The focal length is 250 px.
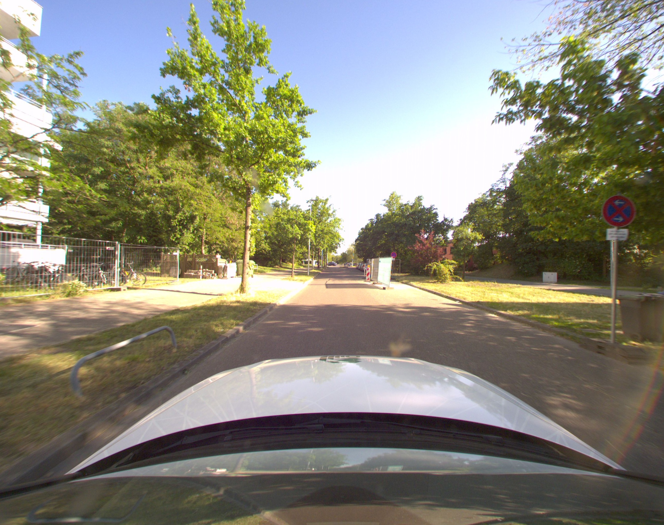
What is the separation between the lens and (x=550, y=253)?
2532cm

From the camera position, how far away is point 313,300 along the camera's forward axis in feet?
34.9

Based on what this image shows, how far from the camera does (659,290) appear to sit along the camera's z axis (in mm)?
5395

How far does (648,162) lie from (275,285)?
15.8m

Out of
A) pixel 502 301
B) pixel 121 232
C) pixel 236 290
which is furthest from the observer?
pixel 121 232

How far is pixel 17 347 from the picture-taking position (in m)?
3.97

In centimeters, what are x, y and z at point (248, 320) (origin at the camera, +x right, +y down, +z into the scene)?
(-231, 152, 647)

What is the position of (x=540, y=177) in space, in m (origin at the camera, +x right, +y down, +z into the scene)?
(3.73, -1.51, 4.55)

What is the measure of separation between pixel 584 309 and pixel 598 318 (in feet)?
7.02

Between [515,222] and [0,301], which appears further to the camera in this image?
[515,222]

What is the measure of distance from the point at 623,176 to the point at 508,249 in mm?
24948

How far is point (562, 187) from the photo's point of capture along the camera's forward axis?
6.64 m

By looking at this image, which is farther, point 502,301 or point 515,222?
point 515,222

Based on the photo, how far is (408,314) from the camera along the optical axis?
762 centimetres

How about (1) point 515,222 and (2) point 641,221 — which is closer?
(2) point 641,221

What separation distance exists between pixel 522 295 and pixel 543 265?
17757mm

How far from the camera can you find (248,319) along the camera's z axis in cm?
653

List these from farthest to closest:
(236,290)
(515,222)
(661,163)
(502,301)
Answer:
(515,222) > (236,290) > (502,301) > (661,163)

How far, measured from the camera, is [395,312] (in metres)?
7.70

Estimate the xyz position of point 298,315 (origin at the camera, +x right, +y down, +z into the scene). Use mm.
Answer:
(-1139, 1613, 7408)

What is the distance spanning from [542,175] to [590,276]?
2620 cm

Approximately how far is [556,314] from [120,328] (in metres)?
11.5

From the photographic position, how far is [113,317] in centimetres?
613
